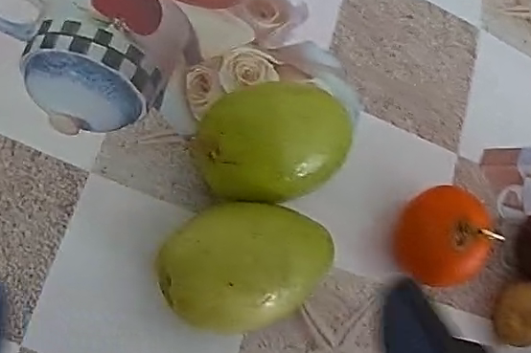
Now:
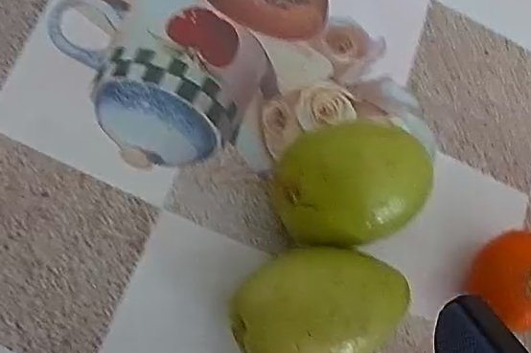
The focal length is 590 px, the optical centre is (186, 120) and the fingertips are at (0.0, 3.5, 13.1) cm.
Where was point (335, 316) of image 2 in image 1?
[257, 266]
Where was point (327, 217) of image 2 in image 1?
[247, 173]
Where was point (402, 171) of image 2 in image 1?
[323, 130]
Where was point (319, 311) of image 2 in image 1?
[242, 262]
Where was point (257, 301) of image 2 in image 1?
[181, 256]
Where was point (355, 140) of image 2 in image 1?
[271, 98]
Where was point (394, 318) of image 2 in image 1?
[319, 270]
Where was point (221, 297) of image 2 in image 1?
[149, 254]
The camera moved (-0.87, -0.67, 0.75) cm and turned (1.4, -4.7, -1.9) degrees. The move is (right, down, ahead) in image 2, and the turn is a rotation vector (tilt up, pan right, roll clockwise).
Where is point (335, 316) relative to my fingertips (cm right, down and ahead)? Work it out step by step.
Match in image 1: (257, 266)
Lens distortion: too large to triangulate
Depth by eye ≈ 14.2 cm
Right of the camera ≈ 3.8 cm
Down from the camera ≈ 5.0 cm
Offset = (right, down, depth) - fingertips = (3.8, 5.0, 14.2) - (0.0, 3.5, 13.1) = (3.8, 1.5, 1.1) cm
Would the fingertips close on that exact spot? maybe
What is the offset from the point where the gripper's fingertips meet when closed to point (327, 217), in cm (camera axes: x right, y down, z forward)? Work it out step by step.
Match in image 1: (247, 173)
Lens distortion: too large to triangulate
Depth by eye ≈ 15.8 cm
Right of the camera ≈ 3.9 cm
Down from the camera ≈ 2.7 cm
Offset = (right, down, depth) - fingertips = (3.9, 2.7, 15.8) - (0.0, 3.5, 13.1) = (3.9, -0.8, 2.7) cm
Would the fingertips close on that exact spot? no
